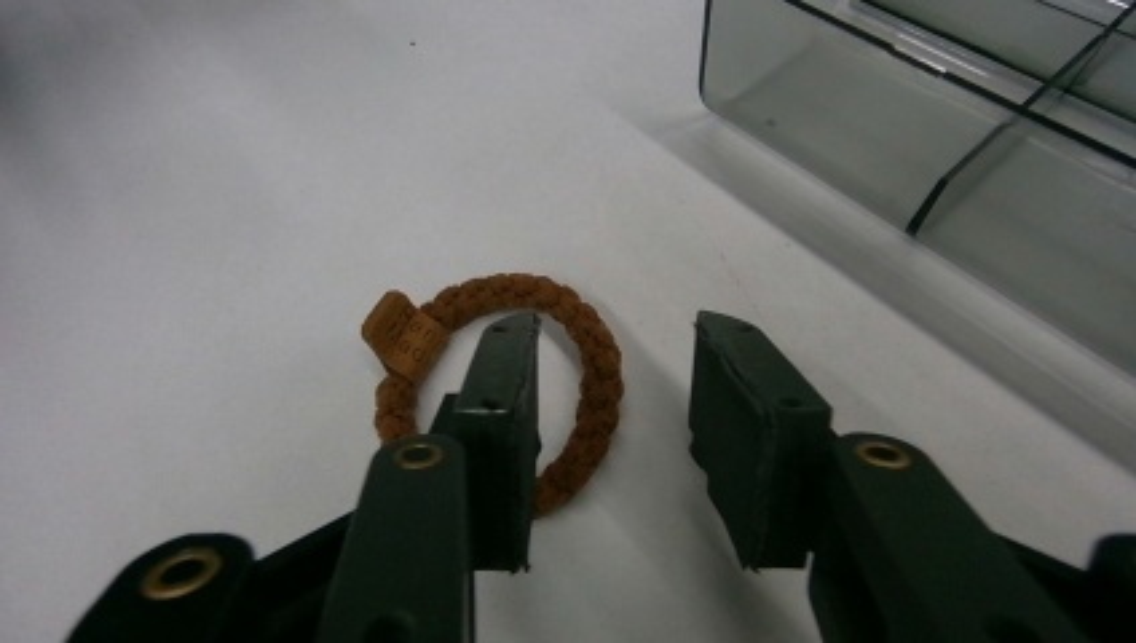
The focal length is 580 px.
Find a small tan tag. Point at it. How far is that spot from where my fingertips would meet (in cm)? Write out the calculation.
Where the fingertips would meet: pixel (612, 366), depth ≈ 11.2 cm
Small tan tag: pixel (403, 336), depth ≈ 12.7 cm
Forward = object depth − fingertip depth = 12.7 − 11.2 = 1.5 cm
Right of the fingertips ≈ -4.4 cm
Down from the fingertips ≈ -0.5 cm
Total distance = √(forward² + right² + down²) = √(1.5² + (-4.4)² + (-0.5)²) = 4.7 cm
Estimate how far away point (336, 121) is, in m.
0.174
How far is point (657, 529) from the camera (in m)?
0.108
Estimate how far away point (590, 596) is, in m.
0.104
